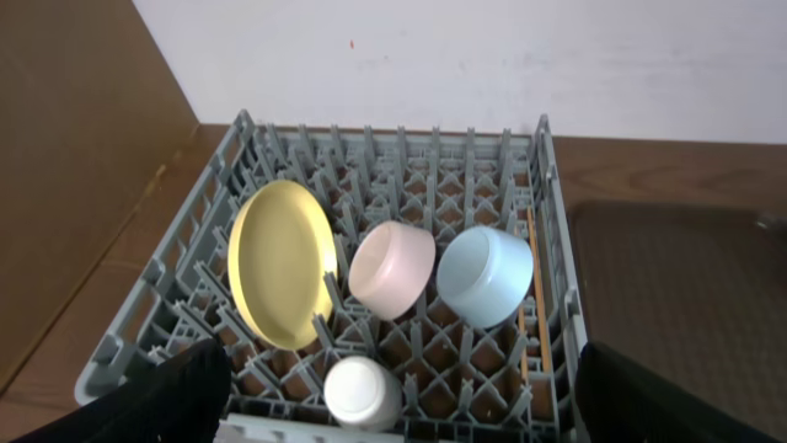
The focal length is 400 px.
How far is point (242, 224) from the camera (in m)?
0.378
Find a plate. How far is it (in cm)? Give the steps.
Pixel: (283, 250)
Edges: (282, 181), (282, 347)
Apparent span = 347 − 181 = 166 px
Actual span ≈ 17.8 cm
Depth = focal length × actual span ÷ apparent span = 400 × 17.8 ÷ 166 = 42.9 cm
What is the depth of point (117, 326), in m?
0.427
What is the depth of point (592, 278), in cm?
52.5
